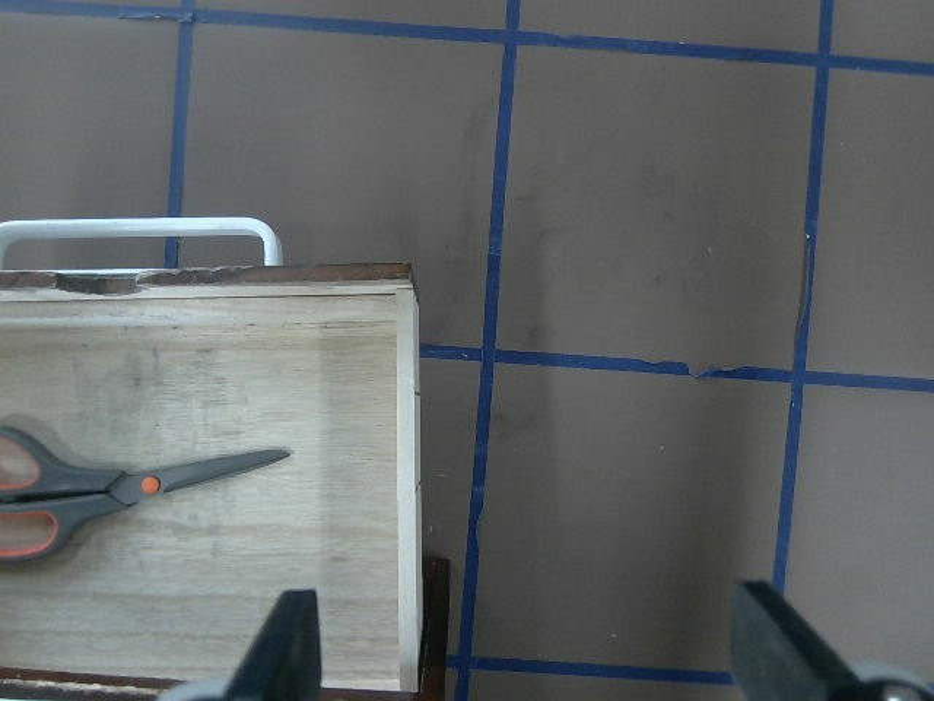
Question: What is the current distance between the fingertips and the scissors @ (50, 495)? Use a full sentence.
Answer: The separation between the fingertips and the scissors @ (50, 495) measures 337 millimetres.

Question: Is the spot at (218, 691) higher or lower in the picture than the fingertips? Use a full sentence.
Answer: The spot at (218, 691) is lower in the picture.

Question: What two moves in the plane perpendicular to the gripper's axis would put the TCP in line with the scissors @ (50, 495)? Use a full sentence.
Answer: Aligning the claw with the scissors @ (50, 495) in the gripper's frame takes 251 millimetres to the left and 44 millimetres down.

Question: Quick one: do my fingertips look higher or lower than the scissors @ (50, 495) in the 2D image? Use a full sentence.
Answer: The fingertips are lower in the 2D image.

